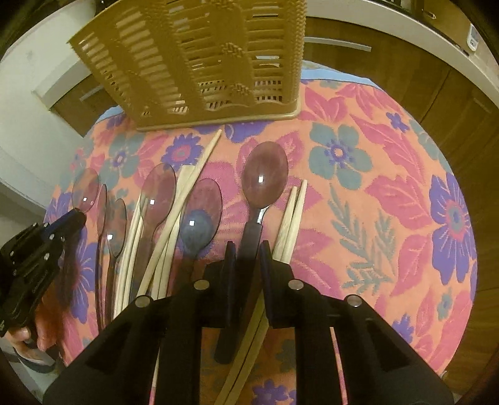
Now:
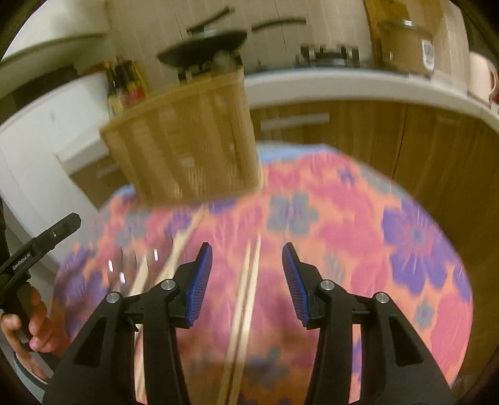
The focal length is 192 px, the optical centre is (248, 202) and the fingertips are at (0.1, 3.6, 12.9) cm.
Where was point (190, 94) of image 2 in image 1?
out of view
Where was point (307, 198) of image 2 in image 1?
[356, 139]
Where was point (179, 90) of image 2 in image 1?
out of view
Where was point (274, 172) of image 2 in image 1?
[313, 96]
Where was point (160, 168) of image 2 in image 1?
[158, 80]
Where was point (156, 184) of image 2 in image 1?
[151, 102]
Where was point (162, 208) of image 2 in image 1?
[159, 133]
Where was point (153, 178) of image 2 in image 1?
[148, 94]
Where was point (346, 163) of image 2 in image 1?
[395, 106]
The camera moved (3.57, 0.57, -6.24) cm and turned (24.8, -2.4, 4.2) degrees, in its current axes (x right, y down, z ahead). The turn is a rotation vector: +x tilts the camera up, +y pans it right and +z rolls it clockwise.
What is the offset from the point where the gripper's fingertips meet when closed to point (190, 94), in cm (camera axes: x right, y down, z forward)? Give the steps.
Match in image 1: out of view, so can't triangulate
Estimated depth ≈ 14.8 cm
Right of the camera ≈ -5.3 cm
Down from the camera ≈ -9.9 cm
Offset = (right, down, depth) - fingertips = (-5.3, -9.9, 14.8) - (0.1, 3.6, 12.9) = (-5.4, -13.5, 1.9) cm
Between the fingers? no
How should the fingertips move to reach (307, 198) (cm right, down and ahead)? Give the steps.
Match in image 1: (356, 139)
Lens distortion: too large to triangulate
Estimated depth ≈ 22.3 cm
Right of the camera ≈ 7.0 cm
Down from the camera ≈ -0.5 cm
Offset = (right, down, depth) - fingertips = (7.0, -0.5, 22.3) - (0.1, 3.6, 12.9) = (6.9, -4.1, 9.4) cm
Between the fingers? no
